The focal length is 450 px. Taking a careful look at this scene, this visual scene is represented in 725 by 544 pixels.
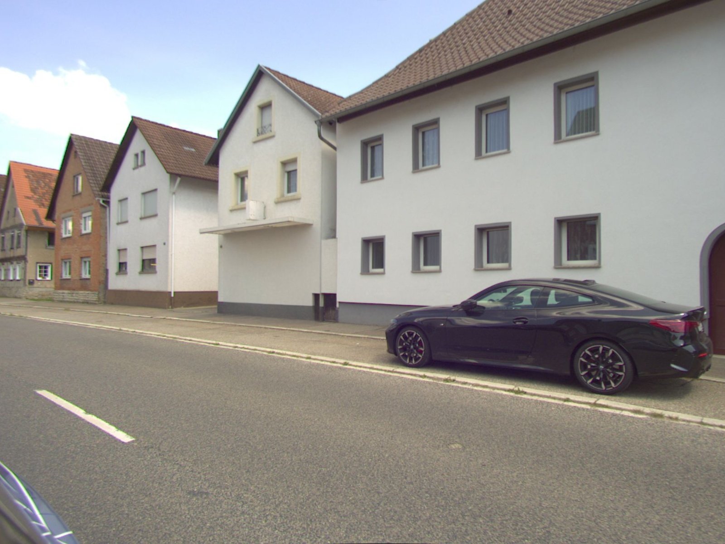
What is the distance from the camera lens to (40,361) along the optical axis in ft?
29.0

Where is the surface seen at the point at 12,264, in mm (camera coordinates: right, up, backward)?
(-30257, 649, -40767)

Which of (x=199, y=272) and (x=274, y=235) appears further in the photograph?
(x=199, y=272)

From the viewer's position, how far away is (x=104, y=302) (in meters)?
27.3

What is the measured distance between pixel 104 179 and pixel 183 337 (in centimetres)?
2151

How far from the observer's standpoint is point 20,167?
41.9 metres

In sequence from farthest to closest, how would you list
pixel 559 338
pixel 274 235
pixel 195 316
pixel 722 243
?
pixel 195 316
pixel 274 235
pixel 722 243
pixel 559 338

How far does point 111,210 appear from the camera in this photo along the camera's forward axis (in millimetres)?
26993

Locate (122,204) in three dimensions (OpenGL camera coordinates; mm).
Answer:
(-13500, 3704, -26220)

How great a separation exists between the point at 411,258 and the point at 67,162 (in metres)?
29.3

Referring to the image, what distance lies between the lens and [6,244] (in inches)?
1672

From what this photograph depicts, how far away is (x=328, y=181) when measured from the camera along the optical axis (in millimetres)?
14735

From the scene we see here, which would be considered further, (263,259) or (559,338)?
(263,259)

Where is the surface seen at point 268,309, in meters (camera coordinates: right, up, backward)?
(-3.24, -1.26, -16.00)

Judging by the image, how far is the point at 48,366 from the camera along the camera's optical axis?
8252mm

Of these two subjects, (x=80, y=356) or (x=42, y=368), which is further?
(x=80, y=356)

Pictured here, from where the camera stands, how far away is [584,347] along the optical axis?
565 centimetres

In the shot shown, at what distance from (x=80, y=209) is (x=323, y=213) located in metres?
22.5

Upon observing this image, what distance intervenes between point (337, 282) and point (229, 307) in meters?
6.23

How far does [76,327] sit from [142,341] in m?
5.62

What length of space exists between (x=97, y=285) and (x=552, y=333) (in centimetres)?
2809

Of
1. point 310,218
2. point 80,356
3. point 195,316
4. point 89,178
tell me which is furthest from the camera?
point 89,178

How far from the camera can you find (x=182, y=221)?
22.2m
